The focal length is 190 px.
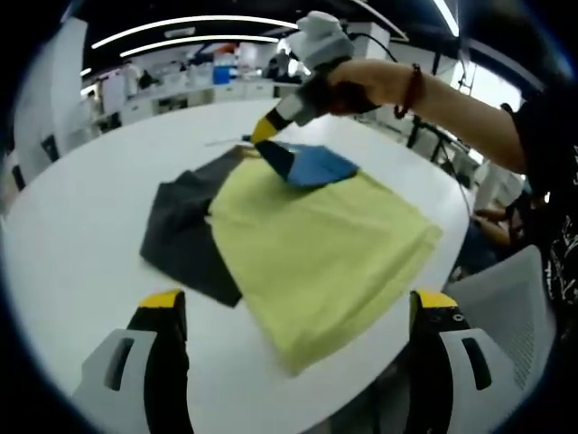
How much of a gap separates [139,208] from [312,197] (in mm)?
307

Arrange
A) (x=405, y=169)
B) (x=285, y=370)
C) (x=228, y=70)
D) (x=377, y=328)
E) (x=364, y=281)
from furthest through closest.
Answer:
(x=228, y=70)
(x=405, y=169)
(x=364, y=281)
(x=377, y=328)
(x=285, y=370)

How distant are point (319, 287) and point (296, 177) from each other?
0.707ft

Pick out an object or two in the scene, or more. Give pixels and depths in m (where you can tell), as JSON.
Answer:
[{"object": "round white table", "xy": [81, 235]}, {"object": "yellow-green T-shirt", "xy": [317, 245], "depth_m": 0.248}]

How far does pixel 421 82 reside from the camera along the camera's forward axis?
5.02 inches

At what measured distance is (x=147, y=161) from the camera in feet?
1.193

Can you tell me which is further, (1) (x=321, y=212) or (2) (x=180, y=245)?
(1) (x=321, y=212)

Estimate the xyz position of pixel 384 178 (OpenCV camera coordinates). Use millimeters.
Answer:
(212, -84, 425)

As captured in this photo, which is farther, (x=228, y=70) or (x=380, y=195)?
(x=228, y=70)

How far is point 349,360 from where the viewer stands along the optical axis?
14.3cm

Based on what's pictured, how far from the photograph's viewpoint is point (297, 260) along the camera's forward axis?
0.226 m

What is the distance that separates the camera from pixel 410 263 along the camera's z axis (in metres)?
0.242

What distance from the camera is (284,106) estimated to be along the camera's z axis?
193 millimetres

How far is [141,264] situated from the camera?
181 millimetres

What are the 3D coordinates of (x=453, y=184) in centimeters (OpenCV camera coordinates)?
(56.5, -10.1, 51.1)

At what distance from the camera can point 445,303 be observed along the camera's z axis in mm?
72

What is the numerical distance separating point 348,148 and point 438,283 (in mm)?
437

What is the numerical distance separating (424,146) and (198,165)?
7.481 ft
